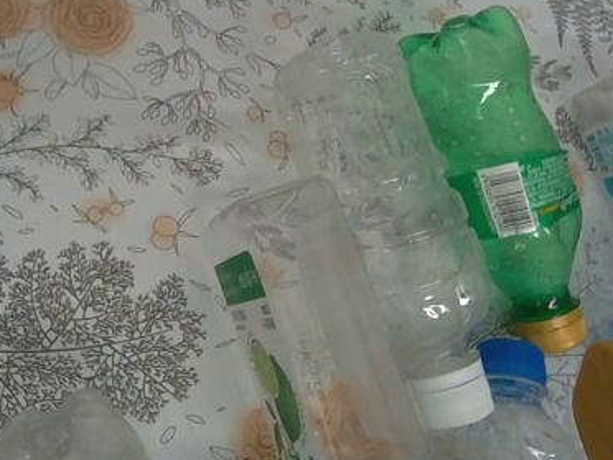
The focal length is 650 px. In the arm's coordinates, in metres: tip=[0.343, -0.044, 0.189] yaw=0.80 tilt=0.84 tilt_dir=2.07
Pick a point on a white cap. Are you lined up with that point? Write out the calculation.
White cap: at (453, 399)
Where the gripper would land if lowered straight down: (116, 378)
Error right in the picture ≈ 0.129 m
Error up in the picture ≈ -0.009 m
Picture right, in the arm's axes = (cos(yaw), sin(yaw)) = (cos(0.80), sin(0.80)) = (0.697, 0.717)
Picture up, in the arm's axes = (-sin(yaw), cos(yaw)) = (-0.717, 0.697)
Move = error right × picture right + error up × picture up = 0.129 × (0.697, 0.717) + (-0.009) × (-0.717, 0.697) = (0.096, 0.086) m
Goal = tip + move = (0.343, -0.044) + (0.096, 0.086) = (0.439, 0.042) m
Length of the move = √(0.096² + 0.086²) = 0.129 m
Lined up (within 0.02 m)? 0.129 ≥ 0.02, so no
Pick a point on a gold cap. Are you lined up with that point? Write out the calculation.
Gold cap: at (562, 333)
Where the gripper would land if lowered straight down: (116, 378)
Error right in the picture ≈ 0.198 m
Error up in the picture ≈ 0.017 m
Picture right, in the arm's axes = (cos(yaw), sin(yaw)) = (cos(0.80), sin(0.80)) = (0.697, 0.717)
Picture up, in the arm's axes = (-sin(yaw), cos(yaw)) = (-0.717, 0.697)
Move = error right × picture right + error up × picture up = 0.198 × (0.697, 0.717) + 0.017 × (-0.717, 0.697) = (0.126, 0.154) m
Goal = tip + move = (0.343, -0.044) + (0.126, 0.154) = (0.469, 0.110) m
Length of the move = √(0.126² + 0.154²) = 0.199 m
Lined up (within 0.02 m)? 0.199 ≥ 0.02, so no
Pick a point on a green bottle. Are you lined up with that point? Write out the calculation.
Green bottle: at (472, 70)
Where the gripper would land if lowered straight down: (116, 378)
Error right in the picture ≈ 0.143 m
Error up in the picture ≈ 0.128 m
Picture right, in the arm's axes = (cos(yaw), sin(yaw)) = (cos(0.80), sin(0.80)) = (0.697, 0.717)
Picture up, in the arm's axes = (-sin(yaw), cos(yaw)) = (-0.717, 0.697)
Move = error right × picture right + error up × picture up = 0.143 × (0.697, 0.717) + 0.128 × (-0.717, 0.697) = (0.008, 0.192) m
Goal = tip + move = (0.343, -0.044) + (0.008, 0.192) = (0.351, 0.148) m
Length of the move = √(0.008² + 0.192²) = 0.192 m
Lined up (within 0.02 m)? 0.192 ≥ 0.02, so no
